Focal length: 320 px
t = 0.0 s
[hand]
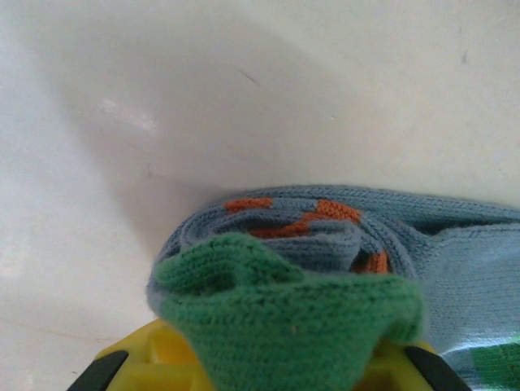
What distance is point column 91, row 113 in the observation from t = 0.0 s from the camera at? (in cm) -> About 6.5 centimeters
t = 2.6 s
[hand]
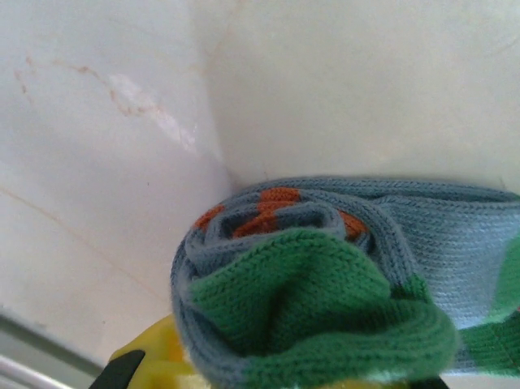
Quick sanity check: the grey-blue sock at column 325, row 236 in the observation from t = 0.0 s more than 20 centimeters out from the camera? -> No
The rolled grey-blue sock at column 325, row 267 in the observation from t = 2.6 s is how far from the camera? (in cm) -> About 6.8 centimeters
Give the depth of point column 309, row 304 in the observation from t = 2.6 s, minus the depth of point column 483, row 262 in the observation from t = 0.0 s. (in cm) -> -2.2 centimeters
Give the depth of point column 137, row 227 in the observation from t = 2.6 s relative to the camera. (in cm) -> About 10.2 centimeters
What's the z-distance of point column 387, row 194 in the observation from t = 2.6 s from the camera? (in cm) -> About 8.9 centimeters
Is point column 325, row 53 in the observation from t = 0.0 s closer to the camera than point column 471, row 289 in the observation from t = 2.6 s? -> Yes
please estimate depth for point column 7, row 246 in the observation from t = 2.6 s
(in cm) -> About 10.9 centimeters
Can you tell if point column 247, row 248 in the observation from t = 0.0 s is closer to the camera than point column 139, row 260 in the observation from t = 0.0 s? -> Yes
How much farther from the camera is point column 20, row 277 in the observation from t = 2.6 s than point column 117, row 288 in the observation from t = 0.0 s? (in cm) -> 2.1 centimeters
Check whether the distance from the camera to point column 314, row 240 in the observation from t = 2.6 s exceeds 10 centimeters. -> No
